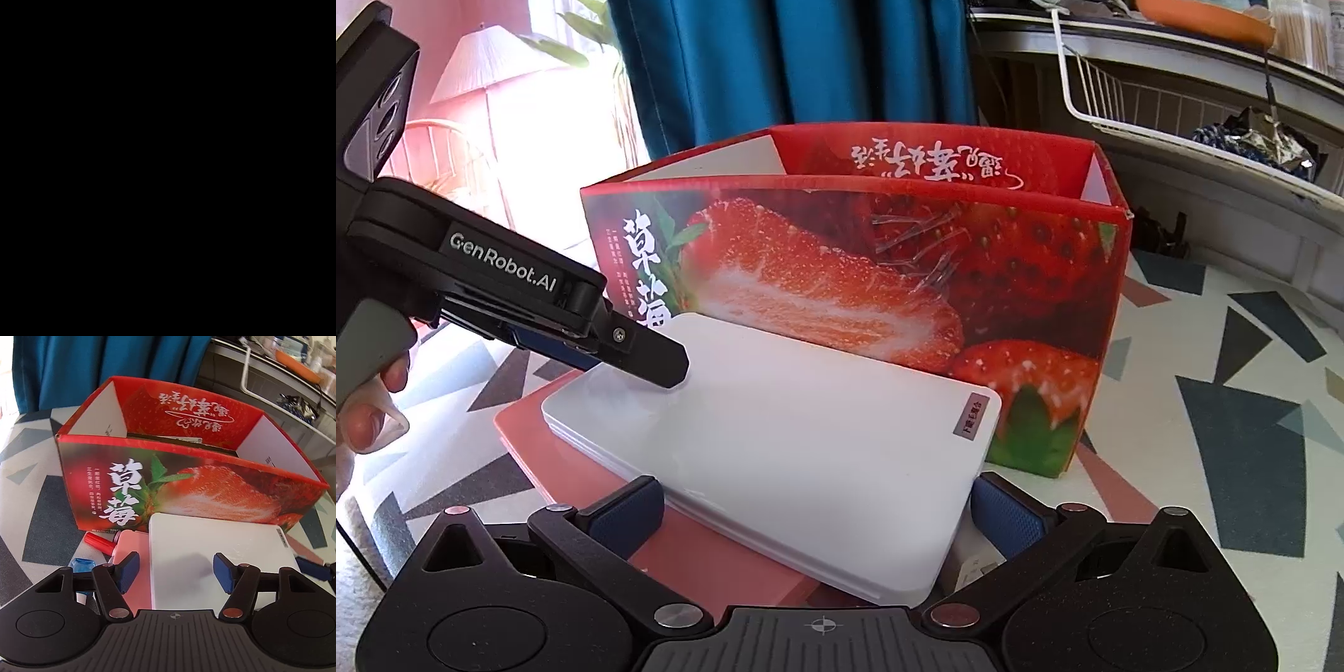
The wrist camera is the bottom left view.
The z-distance from the camera to the open strawberry carton near <179, 480> is 0.168m.
In camera coordinates, the red cylinder near <98, 539> has a depth of 0.203m.
Of the surface at <80, 555> and the surface at <203, 439>, the one with the larger depth is the surface at <203, 439>.
